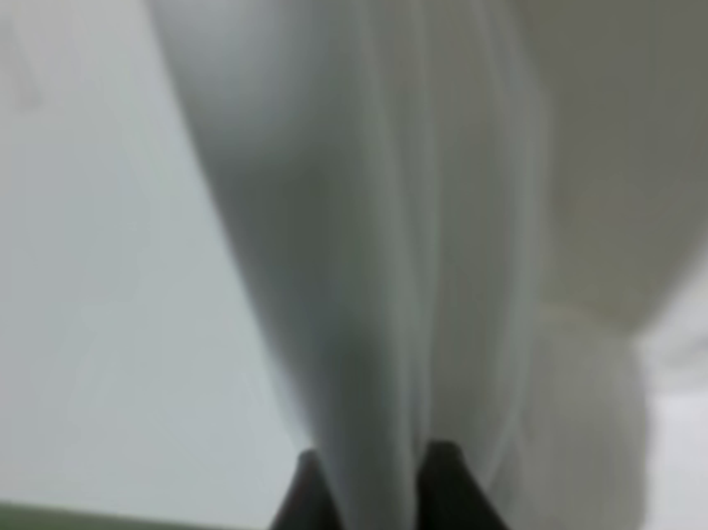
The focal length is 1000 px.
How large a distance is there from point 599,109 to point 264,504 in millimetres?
170

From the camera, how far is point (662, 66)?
9.11 inches

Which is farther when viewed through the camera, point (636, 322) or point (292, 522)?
point (636, 322)

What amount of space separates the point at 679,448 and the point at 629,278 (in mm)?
47

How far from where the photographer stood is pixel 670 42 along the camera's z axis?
0.751 ft

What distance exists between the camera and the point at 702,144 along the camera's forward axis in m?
0.23

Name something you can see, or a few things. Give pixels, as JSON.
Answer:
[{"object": "cloth", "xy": [378, 278]}]

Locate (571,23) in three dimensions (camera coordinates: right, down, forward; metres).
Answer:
(0.051, -0.057, 0.239)

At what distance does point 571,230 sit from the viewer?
0.838ft

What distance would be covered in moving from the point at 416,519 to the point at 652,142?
155mm

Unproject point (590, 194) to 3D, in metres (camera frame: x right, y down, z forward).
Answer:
(0.058, -0.018, 0.250)

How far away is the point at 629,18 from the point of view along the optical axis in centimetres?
23.2

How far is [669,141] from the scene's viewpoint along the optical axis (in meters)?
0.24

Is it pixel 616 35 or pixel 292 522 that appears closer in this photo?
pixel 292 522

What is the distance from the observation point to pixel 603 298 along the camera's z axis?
0.846 ft

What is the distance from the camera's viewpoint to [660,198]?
0.24 metres
